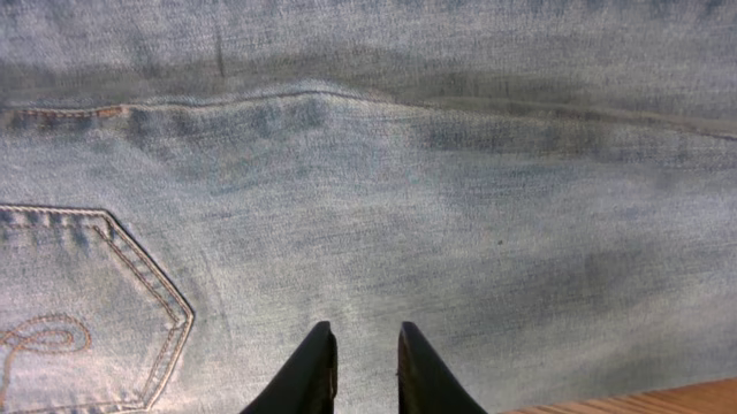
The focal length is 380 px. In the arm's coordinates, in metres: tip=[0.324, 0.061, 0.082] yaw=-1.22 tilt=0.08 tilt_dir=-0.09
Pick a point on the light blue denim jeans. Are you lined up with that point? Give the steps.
Light blue denim jeans: at (366, 165)
Where the gripper would land: (361, 206)
Offset right in the image ≈ 0.003 m
Offset up in the image ≈ 0.021 m
Image right, in the arm's axes = (cos(yaw), sin(yaw)) = (cos(-1.22), sin(-1.22)) = (0.344, -0.939)
Image up, in the arm's axes = (-sin(yaw), cos(yaw)) = (0.939, 0.344)
Move = offset right * image right + offset up * image up = 0.003 * (0.344, -0.939) + 0.021 * (0.939, 0.344) = (0.021, 0.004) m
New position = tip + move = (0.324, 0.061) + (0.021, 0.004) = (0.345, 0.065) m
Length of the move = sqrt(0.021^2 + 0.004^2) = 0.021 m
Lined up (within 0.02 m)? 0.021 >= 0.02, so no
